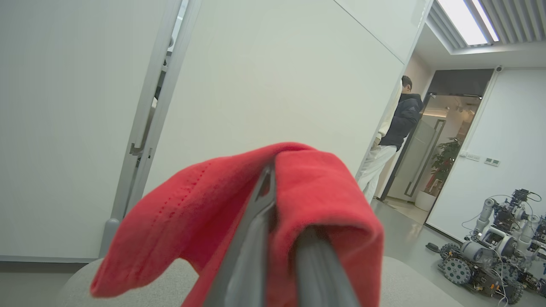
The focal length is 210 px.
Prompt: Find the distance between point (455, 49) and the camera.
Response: ~3.09 meters.

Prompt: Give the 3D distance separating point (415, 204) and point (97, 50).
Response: ~4.89 meters.

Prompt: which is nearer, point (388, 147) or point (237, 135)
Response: Point (237, 135).

